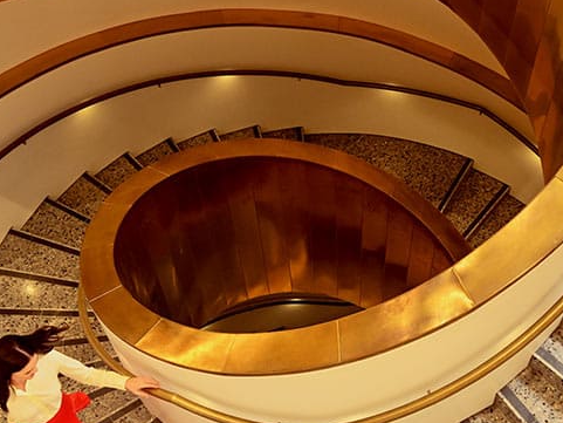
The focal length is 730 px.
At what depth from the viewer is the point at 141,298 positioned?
16.8 feet

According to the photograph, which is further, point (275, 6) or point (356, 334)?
point (275, 6)

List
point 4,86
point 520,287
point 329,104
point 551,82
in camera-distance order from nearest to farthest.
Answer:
point 520,287 < point 551,82 < point 4,86 < point 329,104

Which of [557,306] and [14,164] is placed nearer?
[557,306]

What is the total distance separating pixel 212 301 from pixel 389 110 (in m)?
2.27

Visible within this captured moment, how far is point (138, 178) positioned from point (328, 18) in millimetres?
2032

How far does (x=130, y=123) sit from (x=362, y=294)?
2.46m

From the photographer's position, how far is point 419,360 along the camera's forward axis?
2.61 m

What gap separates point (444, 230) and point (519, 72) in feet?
4.59

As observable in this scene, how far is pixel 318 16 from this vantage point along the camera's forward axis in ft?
18.7

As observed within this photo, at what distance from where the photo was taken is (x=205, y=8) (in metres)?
5.71

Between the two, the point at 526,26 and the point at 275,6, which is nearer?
the point at 526,26

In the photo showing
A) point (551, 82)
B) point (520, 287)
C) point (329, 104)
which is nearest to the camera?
point (520, 287)

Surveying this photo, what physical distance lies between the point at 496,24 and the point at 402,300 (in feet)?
7.80

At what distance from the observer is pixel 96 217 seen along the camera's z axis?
164 inches

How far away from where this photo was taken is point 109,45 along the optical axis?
17.9 ft

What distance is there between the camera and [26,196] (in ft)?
18.7

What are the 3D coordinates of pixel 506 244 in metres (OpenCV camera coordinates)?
(0.75, 0.11, 2.37)

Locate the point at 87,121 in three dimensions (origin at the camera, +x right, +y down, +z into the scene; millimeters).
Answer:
(-1394, -658, 5860)

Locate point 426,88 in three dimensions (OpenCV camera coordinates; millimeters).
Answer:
(1189, -995, 5901)

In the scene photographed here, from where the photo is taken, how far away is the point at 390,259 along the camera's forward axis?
602 cm

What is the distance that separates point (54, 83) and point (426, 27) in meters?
2.61

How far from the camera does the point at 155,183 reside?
15.5 feet
